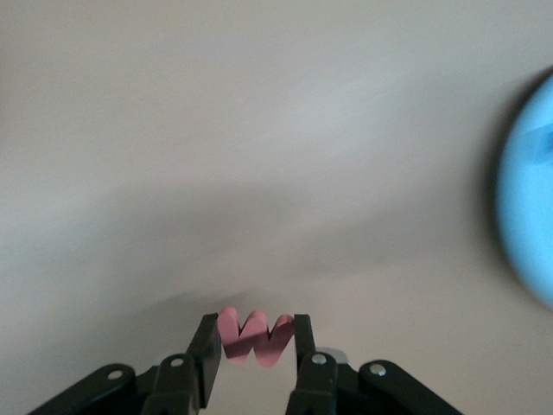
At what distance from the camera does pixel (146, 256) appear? Approximately 23.1 cm
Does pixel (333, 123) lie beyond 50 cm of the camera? Nope
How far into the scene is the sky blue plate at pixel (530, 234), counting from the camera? Approximately 22.8 cm
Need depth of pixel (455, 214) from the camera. Approximately 24.2 cm
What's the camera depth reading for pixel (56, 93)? Approximately 21.5 cm
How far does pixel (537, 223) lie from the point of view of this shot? Approximately 24.0 cm
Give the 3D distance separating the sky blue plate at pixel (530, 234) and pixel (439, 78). Approximately 12.5 cm
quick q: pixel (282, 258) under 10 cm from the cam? Nope
